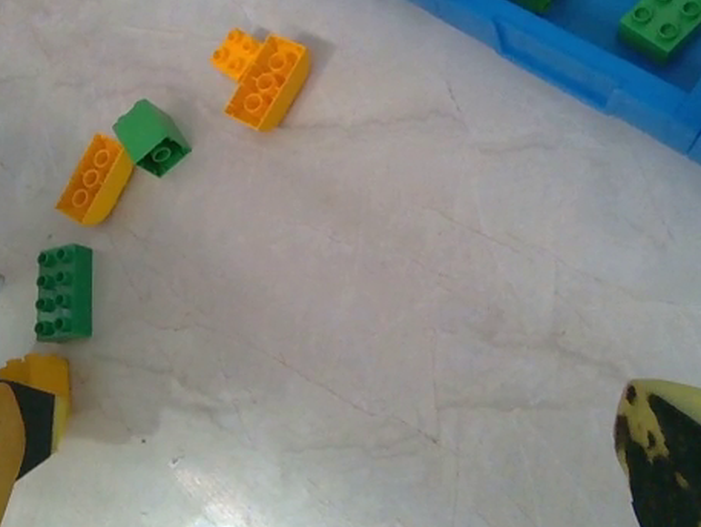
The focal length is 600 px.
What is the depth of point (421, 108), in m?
0.378
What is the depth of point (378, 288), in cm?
35.5
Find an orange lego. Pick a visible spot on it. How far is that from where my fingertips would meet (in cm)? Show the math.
Where the fingertips would meet: at (316, 414), depth ≈ 9.3 cm
Orange lego: at (105, 169), depth ≈ 43.3 cm
Ahead = object depth - fingertip depth = 43.3 - 9.3 = 34.0 cm
Right of the fingertips ≈ -14.7 cm
Down from the fingertips ≈ -4.7 cm
Straight-line distance = √(ahead² + right² + down²) = √(34.0² + (-14.7)² + (-4.7)²) = 37.3 cm
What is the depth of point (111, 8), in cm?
50.6
